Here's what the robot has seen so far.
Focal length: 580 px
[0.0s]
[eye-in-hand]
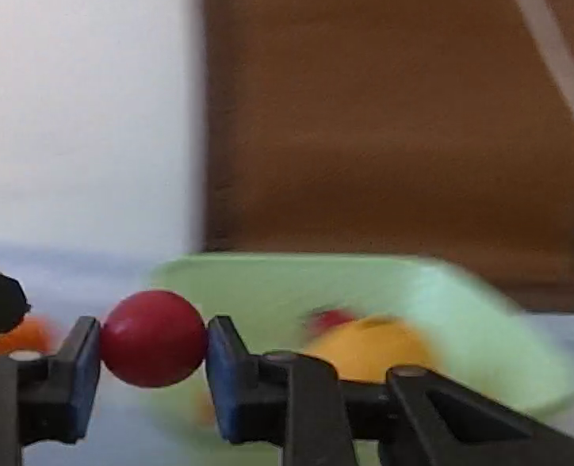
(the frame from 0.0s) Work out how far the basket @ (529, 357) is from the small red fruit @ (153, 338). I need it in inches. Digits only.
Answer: 7.2
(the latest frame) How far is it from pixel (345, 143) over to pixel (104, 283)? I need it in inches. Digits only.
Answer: 8.6
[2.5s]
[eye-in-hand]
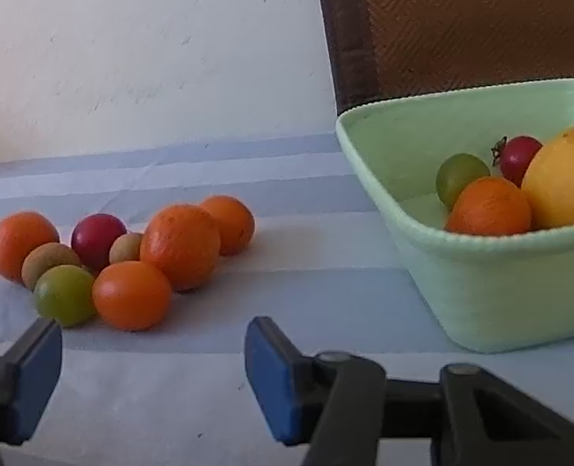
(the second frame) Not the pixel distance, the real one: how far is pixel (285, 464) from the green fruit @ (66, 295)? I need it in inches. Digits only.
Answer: 4.8
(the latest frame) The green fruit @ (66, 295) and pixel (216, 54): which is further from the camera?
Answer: pixel (216, 54)
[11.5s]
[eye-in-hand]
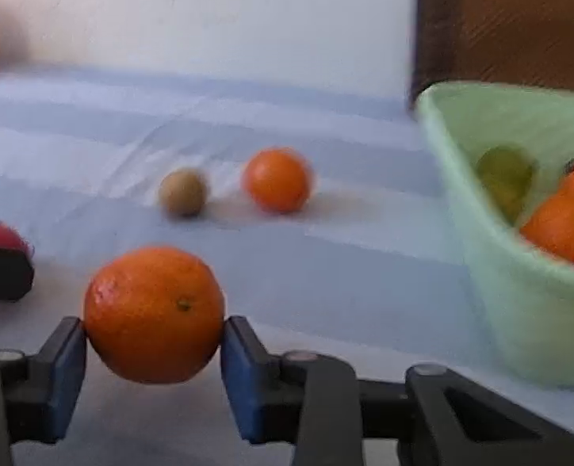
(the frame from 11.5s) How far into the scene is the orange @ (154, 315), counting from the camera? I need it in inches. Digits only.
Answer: 4.8
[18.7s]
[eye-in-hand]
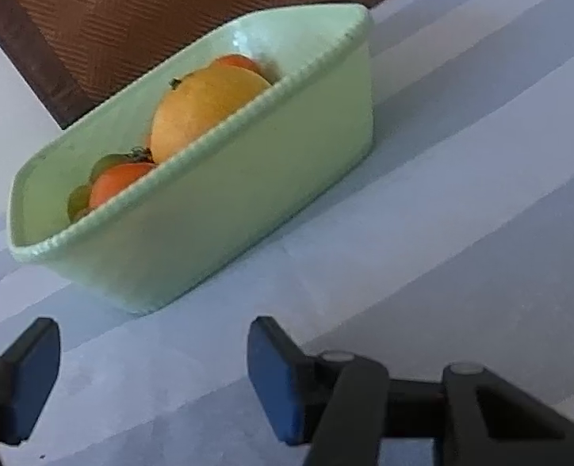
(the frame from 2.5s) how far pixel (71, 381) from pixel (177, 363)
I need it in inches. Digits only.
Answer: 1.6
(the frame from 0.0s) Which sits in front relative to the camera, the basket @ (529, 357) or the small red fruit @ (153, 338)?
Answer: small red fruit
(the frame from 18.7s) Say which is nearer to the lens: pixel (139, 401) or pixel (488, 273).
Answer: pixel (488, 273)
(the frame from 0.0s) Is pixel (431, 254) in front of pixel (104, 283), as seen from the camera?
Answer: No.
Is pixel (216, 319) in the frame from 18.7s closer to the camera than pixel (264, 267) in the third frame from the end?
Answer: Yes.
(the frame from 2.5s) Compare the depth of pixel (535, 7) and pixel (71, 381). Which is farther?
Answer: pixel (535, 7)
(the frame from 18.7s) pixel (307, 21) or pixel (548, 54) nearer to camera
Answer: pixel (548, 54)
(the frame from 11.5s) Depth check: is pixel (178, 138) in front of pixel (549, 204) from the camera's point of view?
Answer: No.
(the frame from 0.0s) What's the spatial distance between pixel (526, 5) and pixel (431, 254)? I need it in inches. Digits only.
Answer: 8.9
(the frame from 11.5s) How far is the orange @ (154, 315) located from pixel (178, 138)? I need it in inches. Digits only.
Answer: 9.5
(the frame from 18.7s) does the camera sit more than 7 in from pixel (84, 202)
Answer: Yes.
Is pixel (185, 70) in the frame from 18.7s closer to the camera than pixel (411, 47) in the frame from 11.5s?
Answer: Yes.
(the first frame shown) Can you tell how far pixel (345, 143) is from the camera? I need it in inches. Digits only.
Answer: 18.6
